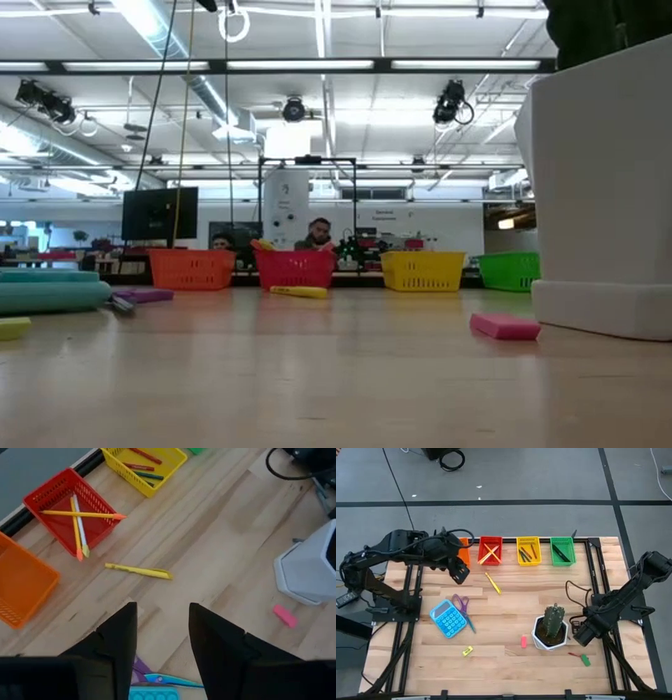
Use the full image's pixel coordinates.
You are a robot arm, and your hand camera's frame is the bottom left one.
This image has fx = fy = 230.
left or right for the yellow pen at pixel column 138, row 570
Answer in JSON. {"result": "left"}
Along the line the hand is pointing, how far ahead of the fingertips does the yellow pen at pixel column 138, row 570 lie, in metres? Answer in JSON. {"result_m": 0.330}
